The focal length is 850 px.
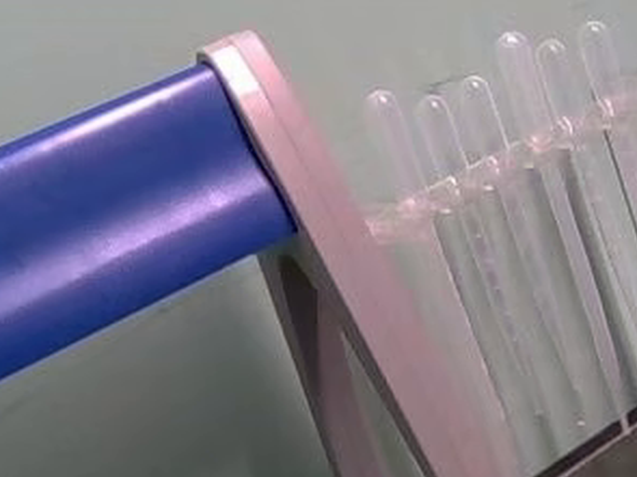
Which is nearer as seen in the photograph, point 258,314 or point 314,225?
point 314,225

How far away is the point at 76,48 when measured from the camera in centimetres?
45.2

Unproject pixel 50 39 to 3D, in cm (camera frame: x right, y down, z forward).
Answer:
(-14.0, -10.4, 44.8)

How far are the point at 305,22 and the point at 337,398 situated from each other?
0.721ft

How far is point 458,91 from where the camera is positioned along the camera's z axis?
0.534 m

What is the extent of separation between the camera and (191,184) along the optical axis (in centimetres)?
29.1

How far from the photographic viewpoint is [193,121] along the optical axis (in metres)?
0.296

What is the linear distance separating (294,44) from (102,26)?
0.109 metres

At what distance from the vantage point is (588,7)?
57.1 centimetres

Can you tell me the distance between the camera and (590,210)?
1.792ft

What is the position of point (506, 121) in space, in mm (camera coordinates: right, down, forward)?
(115, -71, 528)

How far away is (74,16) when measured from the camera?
0.451 meters

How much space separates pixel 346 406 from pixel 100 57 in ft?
0.739

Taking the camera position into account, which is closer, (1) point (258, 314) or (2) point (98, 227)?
(2) point (98, 227)

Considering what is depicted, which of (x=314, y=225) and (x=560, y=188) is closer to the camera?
(x=314, y=225)

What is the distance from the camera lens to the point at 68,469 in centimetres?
44.1

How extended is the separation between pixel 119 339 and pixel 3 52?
0.160 metres

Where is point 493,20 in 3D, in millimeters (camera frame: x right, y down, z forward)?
(111, -138, 545)

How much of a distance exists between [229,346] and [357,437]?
0.090m

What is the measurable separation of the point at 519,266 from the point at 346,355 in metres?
0.160

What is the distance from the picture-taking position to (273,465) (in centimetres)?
48.3
